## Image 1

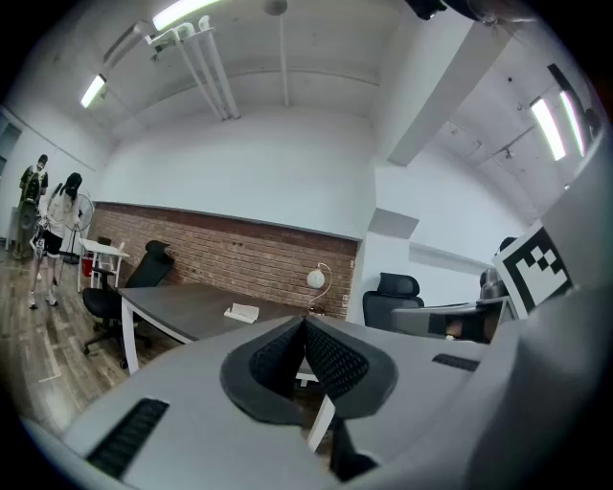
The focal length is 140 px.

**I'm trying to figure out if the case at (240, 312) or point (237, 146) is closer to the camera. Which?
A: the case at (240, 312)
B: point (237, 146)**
A

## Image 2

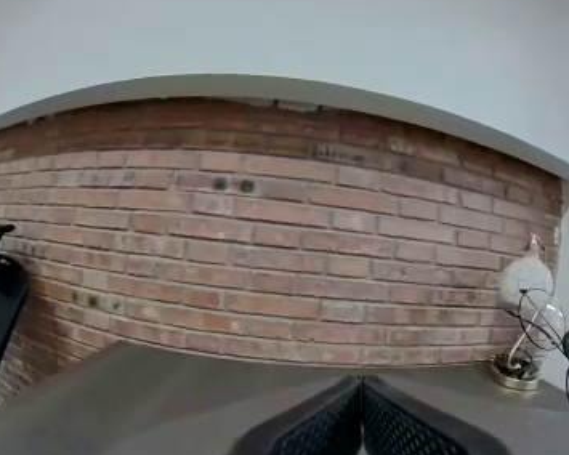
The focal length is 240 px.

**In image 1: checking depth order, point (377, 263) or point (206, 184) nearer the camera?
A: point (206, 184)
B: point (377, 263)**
B

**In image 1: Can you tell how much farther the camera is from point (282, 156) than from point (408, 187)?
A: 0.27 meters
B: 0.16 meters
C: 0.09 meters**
A

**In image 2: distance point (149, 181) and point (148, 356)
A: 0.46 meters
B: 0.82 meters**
A

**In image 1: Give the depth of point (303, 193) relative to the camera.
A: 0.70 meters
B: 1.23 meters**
B

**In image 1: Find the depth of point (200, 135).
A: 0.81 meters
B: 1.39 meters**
B

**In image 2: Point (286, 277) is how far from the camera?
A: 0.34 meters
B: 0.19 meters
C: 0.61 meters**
C

